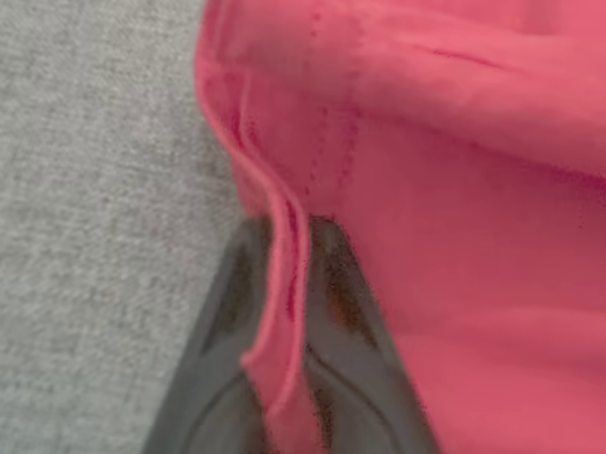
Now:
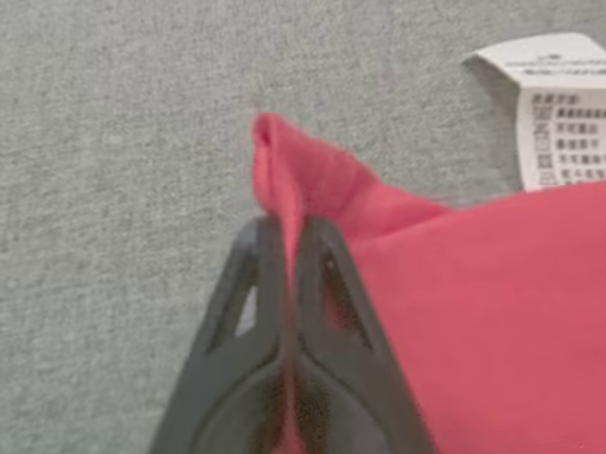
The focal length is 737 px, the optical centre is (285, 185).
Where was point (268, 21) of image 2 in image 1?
out of view
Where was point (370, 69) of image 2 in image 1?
out of view
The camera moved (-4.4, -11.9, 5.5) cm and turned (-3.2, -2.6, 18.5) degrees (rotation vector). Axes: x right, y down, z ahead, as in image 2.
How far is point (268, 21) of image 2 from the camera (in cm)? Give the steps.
Match in image 1: out of view, so can't triangulate
Depth: about 17.8 cm
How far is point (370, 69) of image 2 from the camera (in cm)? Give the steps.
Match in image 1: out of view, so can't triangulate
Depth: about 16.1 cm
